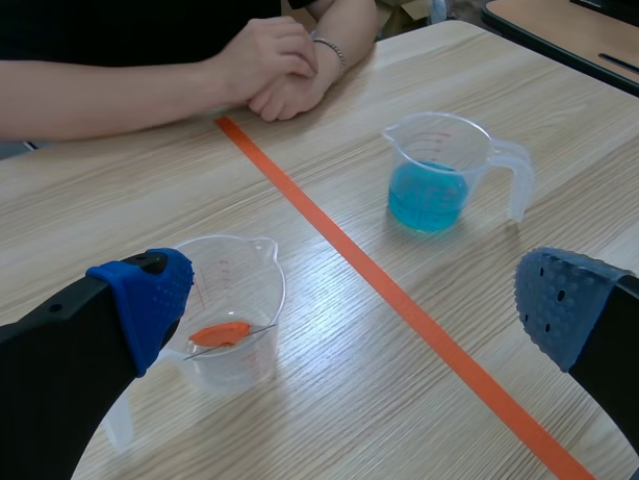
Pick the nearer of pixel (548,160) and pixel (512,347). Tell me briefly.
Looking at pixel (548,160) and pixel (512,347), the camera sits closer to pixel (512,347).

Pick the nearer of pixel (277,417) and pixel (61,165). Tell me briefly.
Looking at pixel (277,417) and pixel (61,165), the camera sits closer to pixel (277,417).

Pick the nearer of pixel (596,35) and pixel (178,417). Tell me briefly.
Looking at pixel (596,35) and pixel (178,417), the camera sits closer to pixel (178,417).

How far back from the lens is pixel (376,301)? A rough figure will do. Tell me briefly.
The range from the camera to pixel (376,301) is 356 mm.

